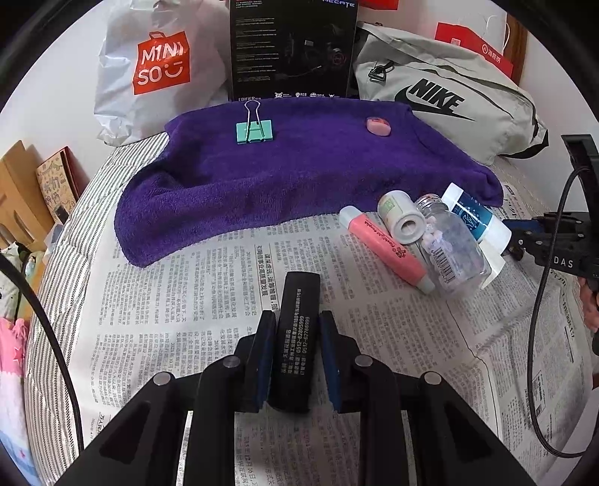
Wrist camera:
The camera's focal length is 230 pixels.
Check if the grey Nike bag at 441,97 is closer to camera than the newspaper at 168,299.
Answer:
no
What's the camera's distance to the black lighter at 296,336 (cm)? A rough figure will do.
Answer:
11
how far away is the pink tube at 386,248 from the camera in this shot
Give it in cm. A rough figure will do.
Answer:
15
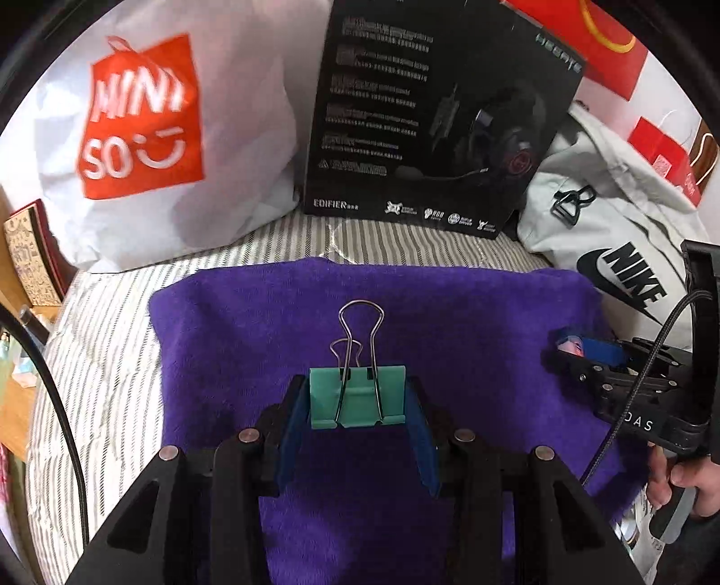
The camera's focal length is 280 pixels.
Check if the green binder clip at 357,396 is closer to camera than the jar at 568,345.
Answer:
yes
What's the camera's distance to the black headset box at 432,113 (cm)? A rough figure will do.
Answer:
16
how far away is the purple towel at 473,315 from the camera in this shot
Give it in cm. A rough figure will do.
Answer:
19
